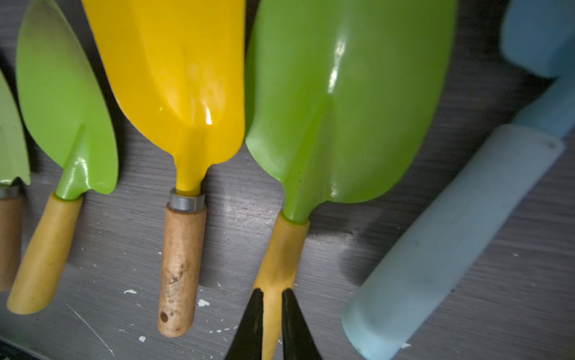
**Question:** Estimate depth: the point at (209,232).
**Answer:** 127 mm

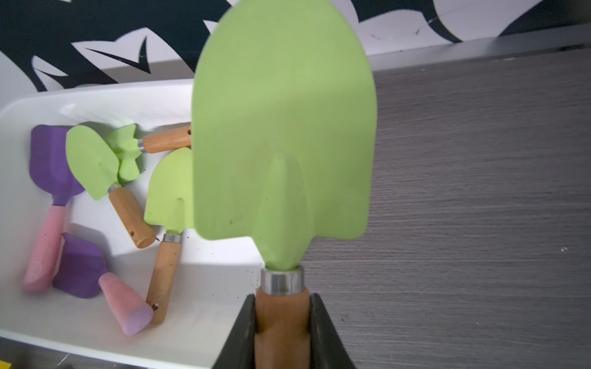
**Question:** Estimate depth: the point at (473,254).
**Answer:** 210 mm

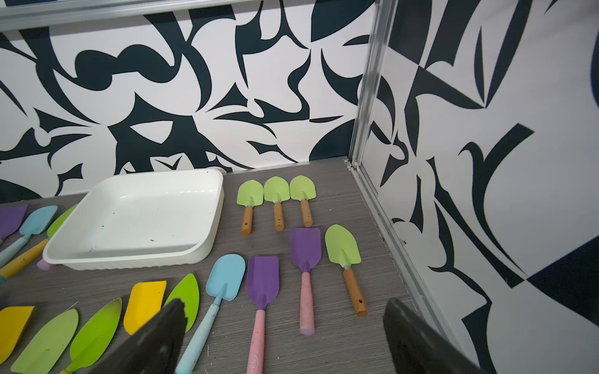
**Question:** Estimate depth: the point at (508,338).
**Answer:** 299 mm

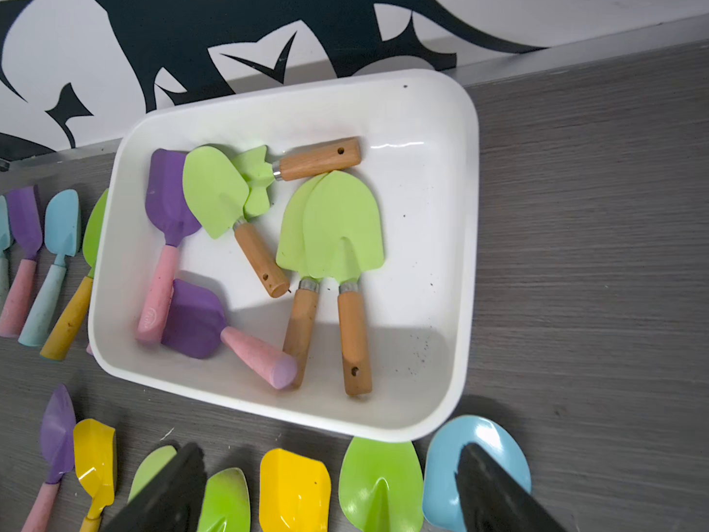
**Question:** Estimate depth: the point at (683,14).
**Answer:** 279 mm

